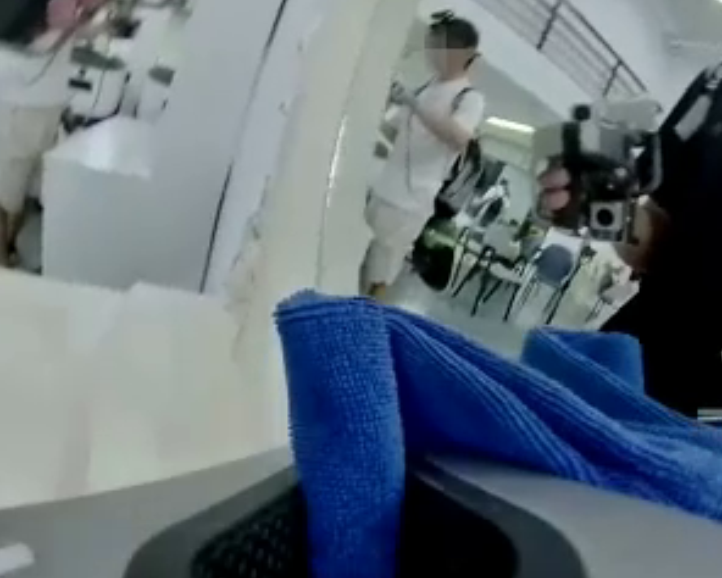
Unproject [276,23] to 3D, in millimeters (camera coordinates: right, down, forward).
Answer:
(-264, -815, 950)

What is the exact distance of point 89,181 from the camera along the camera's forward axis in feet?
3.389

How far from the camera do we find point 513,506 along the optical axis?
7.1cm

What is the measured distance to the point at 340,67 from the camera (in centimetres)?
24.6

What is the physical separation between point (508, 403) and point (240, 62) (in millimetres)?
1234

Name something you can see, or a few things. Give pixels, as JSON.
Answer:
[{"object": "cloth", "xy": [403, 406]}, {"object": "glass", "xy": [684, 40]}]

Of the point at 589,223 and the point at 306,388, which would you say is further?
the point at 589,223

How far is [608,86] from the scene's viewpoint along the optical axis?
3688mm

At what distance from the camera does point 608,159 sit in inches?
13.21

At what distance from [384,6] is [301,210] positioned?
0.172 m

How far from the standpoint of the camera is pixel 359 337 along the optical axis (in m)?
0.080

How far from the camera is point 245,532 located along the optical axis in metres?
0.068

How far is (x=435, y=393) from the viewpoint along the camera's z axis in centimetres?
9.4

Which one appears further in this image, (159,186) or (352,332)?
(159,186)

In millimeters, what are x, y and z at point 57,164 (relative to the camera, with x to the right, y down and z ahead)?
(-1008, -390, 970)

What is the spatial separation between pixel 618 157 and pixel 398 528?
0.421 meters

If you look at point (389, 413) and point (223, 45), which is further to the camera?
point (223, 45)

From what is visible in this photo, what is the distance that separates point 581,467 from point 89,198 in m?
1.425
